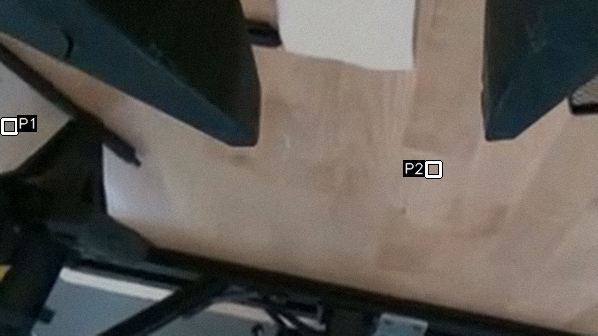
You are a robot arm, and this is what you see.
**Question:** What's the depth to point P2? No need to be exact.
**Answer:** 49 centimetres

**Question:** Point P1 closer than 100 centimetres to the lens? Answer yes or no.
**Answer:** yes

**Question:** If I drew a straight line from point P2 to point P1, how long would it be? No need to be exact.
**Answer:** 34 centimetres

